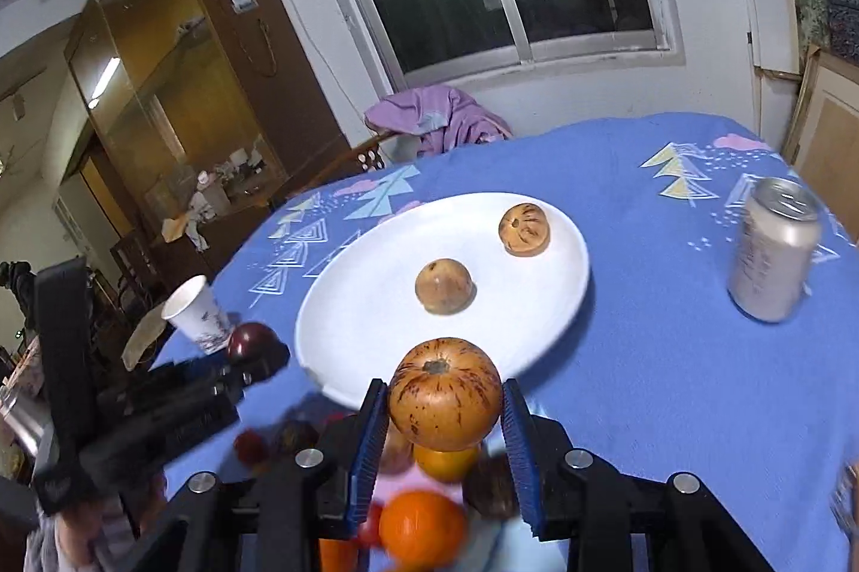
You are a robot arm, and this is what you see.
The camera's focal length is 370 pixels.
Prompt: If you ran a tape measure from the lens to each object, which of the speckled tan-orange fruit near x=445, y=399 or the paper cup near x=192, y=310 would give the larger reading? Format: JSON
Response: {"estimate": "the paper cup"}

Prompt: If the gripper were directly over the speckled tan-orange fruit near x=445, y=399 but should be over the paper cup, which way should it shift to correct the error, left or right? Format: JSON
Response: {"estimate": "left"}

Prompt: To keep a tool well away from the speckled tan-orange fruit near x=445, y=399, on which side of the paper cup should it wait, left or right in the image? Format: JSON
Response: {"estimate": "left"}

Prompt: Suppose you list the objects from nearest to farthest relative to the camera. Is the paper cup listed later than the speckled tan-orange fruit near x=445, y=399? Format: JSON
Response: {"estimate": "yes"}

